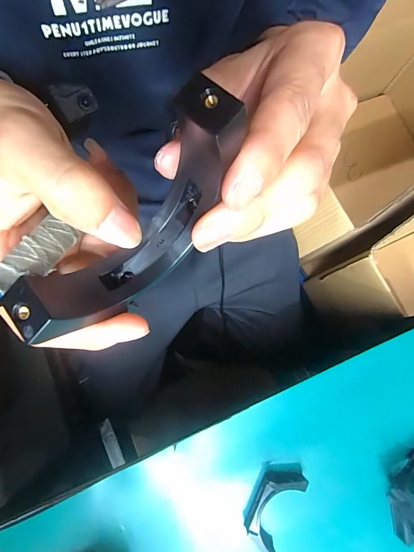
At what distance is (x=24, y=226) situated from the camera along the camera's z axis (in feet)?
0.432

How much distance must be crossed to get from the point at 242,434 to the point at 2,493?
0.767m

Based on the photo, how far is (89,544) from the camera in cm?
33.6

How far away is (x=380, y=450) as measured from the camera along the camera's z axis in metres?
0.377

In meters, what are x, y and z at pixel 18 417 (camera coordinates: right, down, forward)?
(-0.506, 0.380, 0.816)

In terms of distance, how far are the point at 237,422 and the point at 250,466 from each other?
50 millimetres

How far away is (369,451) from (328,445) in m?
0.048

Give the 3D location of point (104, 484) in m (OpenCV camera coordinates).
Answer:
(-0.116, 0.234, 0.343)

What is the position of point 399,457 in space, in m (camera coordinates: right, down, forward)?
(0.223, 0.213, 0.372)

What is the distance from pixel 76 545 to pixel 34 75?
46.2 centimetres

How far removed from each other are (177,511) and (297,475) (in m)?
0.142

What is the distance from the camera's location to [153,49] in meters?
0.252

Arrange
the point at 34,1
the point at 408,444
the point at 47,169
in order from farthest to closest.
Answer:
the point at 408,444 → the point at 34,1 → the point at 47,169

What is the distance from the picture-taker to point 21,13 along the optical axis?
20.7cm

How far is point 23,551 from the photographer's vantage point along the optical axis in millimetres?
325

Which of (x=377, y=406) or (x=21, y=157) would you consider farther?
(x=377, y=406)

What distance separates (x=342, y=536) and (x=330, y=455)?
0.278ft

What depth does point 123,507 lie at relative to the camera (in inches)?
13.52

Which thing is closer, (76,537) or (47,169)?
(47,169)

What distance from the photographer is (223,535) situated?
0.345 metres

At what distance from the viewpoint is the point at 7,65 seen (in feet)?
0.763

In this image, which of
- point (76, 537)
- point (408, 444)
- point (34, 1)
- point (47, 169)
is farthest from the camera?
point (408, 444)

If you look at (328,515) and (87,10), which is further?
(328,515)
